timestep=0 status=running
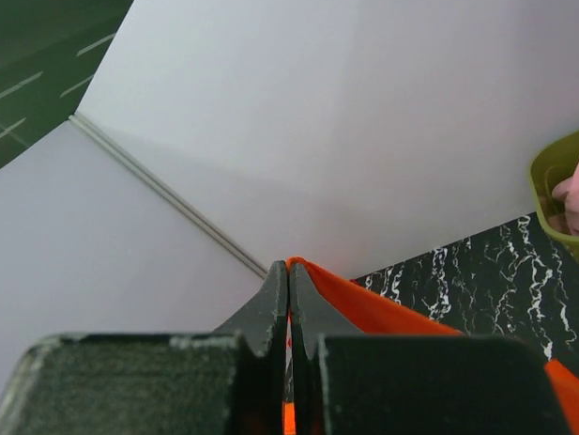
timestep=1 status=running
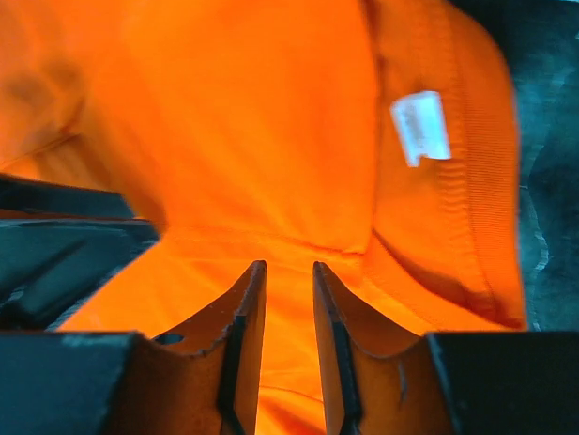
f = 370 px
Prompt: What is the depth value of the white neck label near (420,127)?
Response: 13.9 cm

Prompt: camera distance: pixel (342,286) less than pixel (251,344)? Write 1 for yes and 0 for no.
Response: 0

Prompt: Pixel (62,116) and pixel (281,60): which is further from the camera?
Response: pixel (62,116)

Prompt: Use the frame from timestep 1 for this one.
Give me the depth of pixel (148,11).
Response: 16.7 cm

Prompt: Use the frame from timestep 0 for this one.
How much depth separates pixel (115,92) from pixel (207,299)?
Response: 17.7 cm

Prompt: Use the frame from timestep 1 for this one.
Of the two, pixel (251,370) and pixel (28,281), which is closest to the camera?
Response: pixel (251,370)

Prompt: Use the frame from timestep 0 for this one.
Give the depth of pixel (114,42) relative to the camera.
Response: 82.6 cm

